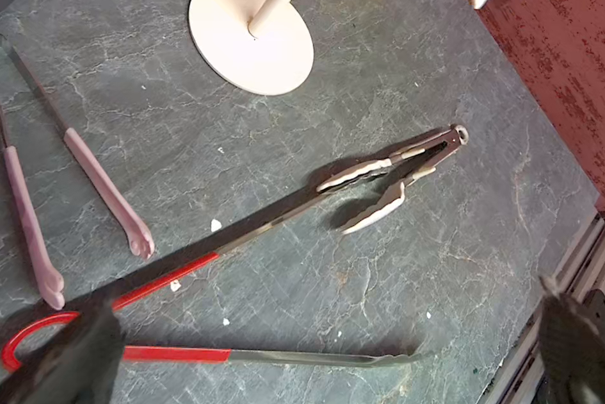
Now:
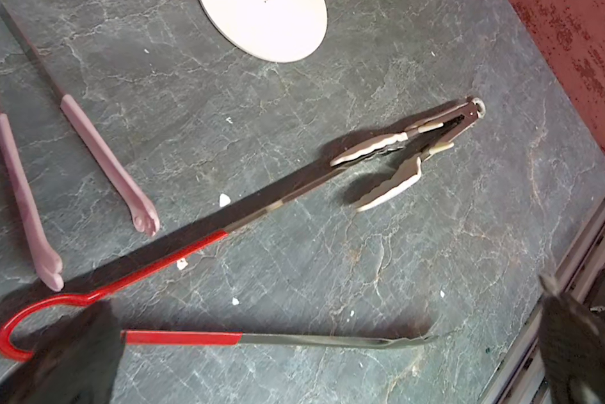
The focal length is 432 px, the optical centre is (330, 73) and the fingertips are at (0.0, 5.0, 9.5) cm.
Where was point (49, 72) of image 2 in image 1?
[54, 108]
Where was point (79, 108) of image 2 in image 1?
[81, 141]
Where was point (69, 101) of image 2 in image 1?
[72, 134]
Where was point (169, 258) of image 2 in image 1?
[163, 279]
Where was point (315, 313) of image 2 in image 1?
[304, 334]
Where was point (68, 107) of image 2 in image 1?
[71, 140]
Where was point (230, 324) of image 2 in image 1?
[221, 343]
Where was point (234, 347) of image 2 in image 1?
[225, 365]
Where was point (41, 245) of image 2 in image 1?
[45, 265]
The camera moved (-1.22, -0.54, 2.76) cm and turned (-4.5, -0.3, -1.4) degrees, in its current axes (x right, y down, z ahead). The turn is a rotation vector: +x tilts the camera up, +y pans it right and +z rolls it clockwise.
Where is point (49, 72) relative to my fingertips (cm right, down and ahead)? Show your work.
Same point in image 1: (54, 108)
Lens distortion: small
With the camera's turn undone = (54, 108) rotated by (4.5, 0.3, 1.4) degrees = (58, 67)
Shift in x = 58 - 49 = 9 px, too small to triangulate
Depth ≈ 28.0 cm
Right of the camera = (x - centre x) × depth / focal length = (49 - 330) × 28.0 / 432 = -18.2 cm
Down from the camera = (y - centre y) × depth / focal length = (72 - 73) × 28.0 / 432 = -0.1 cm
From the fingertips = (right, down, depth) - fingertips = (-18.2, -0.1, 28.0) - (0.0, 5.0, 9.5) = (-18.2, -5.1, 18.5) cm
Between the fingers? no
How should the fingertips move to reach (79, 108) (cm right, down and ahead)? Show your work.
Same point in image 1: (81, 141)
Lens distortion: small
With the camera's turn undone = (81, 141) rotated by (4.5, 0.3, 1.4) degrees = (85, 100)
Shift in y = 100 - 108 = -8 px, too small to triangulate
Depth ≈ 27.7 cm
Right of the camera ≈ -16.2 cm
Down from the camera ≈ 2.1 cm
From the fingertips = (right, down, depth) - fingertips = (-16.2, 2.1, 27.7) - (0.0, 5.0, 9.5) = (-16.2, -2.9, 18.2) cm
Between the fingers? no
